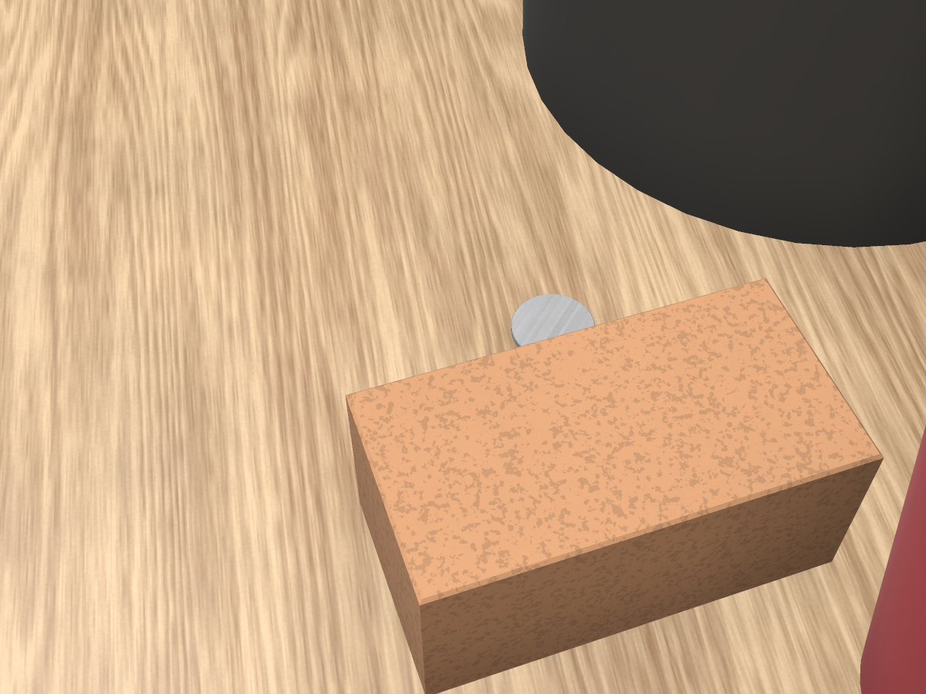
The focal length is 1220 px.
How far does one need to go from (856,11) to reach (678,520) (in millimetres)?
135

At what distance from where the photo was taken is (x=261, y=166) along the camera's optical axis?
384mm

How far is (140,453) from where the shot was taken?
319 millimetres

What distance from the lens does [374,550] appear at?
0.30 metres

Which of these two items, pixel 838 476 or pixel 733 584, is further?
pixel 733 584

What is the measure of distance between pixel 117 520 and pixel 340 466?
0.187 feet

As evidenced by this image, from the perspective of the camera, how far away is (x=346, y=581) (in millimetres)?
296

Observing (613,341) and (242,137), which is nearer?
(613,341)

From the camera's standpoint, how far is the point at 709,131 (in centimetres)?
34.2

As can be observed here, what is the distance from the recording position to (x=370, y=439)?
10.35 inches

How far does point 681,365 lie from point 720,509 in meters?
0.04

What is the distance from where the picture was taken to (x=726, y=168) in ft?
1.15

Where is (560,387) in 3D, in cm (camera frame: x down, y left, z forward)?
(0.9, -2.2, 27.1)

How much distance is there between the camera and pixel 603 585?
263mm

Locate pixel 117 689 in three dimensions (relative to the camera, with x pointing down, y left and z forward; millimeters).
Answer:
(78, 79, 280)

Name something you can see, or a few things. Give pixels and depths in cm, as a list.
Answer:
- coin [548, 318]: 34.3 cm

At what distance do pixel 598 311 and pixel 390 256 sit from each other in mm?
64
